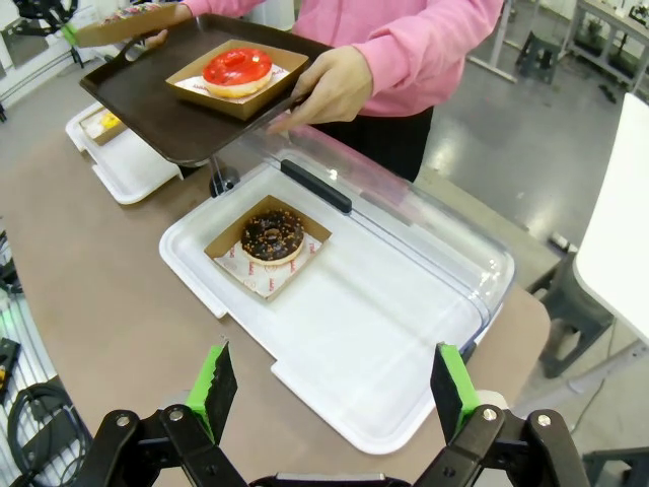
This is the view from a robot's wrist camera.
1. Where along the depth axis is point (35, 363), counting from the camera, in inches? Tell me briefly.
Close to 22.6 in.
2. Where along the depth axis is point (397, 38), counting from the camera, in inches? Tell me briefly.
Close to 15.8 in.
3. Where along the depth axis is point (293, 53), counting from the camera, in inches? Tell me briefly.
Close to 17.2 in.
4. Where along the depth axis is point (362, 353), counting from the camera, in inches? Tell me briefly.
Close to 18.0 in.
5. Where along the depth axis is point (564, 375), counting from the camera, in inches? Tell me briefly.
Close to 50.2 in.
6. Where along the depth axis is point (265, 93), counting from the camera, in inches? Tell me briefly.
Close to 15.7 in.
7. What distance is there between point (293, 53) and point (35, 363), in inches? Tell me briefly.
They're about 30.2 in apart.
